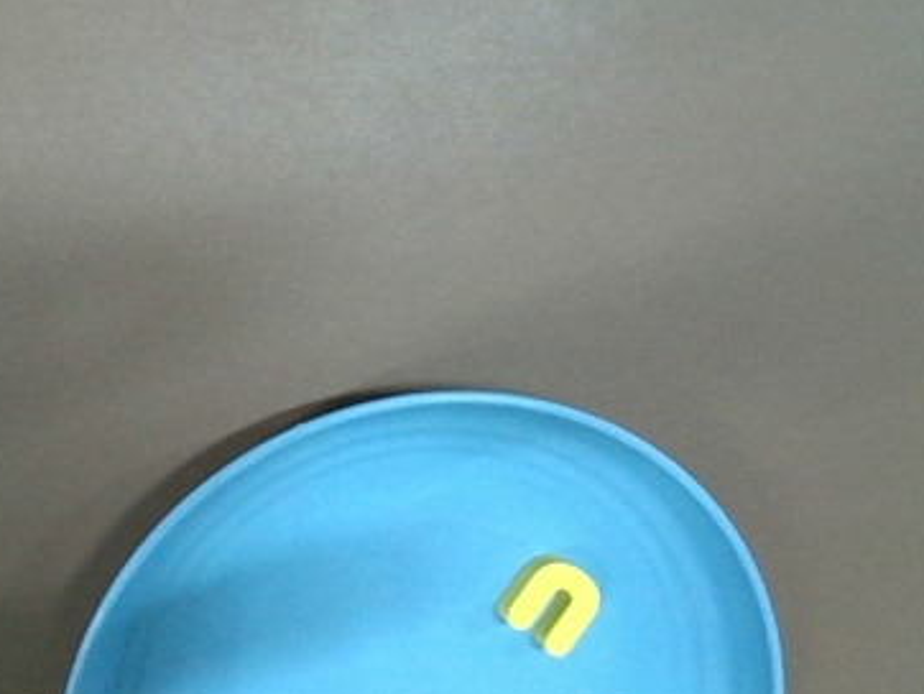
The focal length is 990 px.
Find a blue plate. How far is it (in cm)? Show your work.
Position in the image: (299, 641)
Opposite edges: (70, 682), (779, 682)
Span in pixels = 779 - 70 = 709 px
Actual span ≈ 19.0 cm
Depth = focal length · actual span / span in pixels = 990 · 19.0 / 709 = 26.5 cm
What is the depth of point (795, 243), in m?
0.28
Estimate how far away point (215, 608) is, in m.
0.26
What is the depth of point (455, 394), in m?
0.24
